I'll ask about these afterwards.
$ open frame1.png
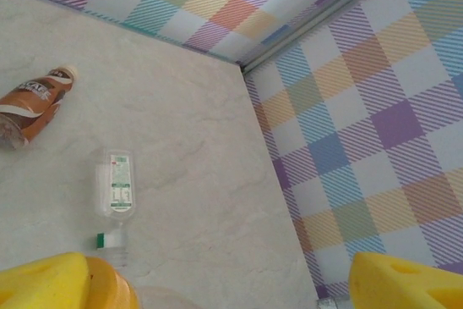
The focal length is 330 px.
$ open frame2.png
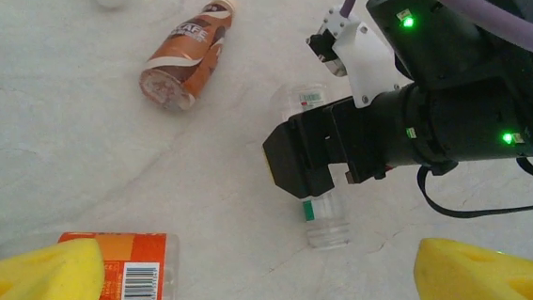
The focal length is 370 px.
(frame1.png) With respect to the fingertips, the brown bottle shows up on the left side of the frame.
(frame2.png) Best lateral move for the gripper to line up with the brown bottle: left.
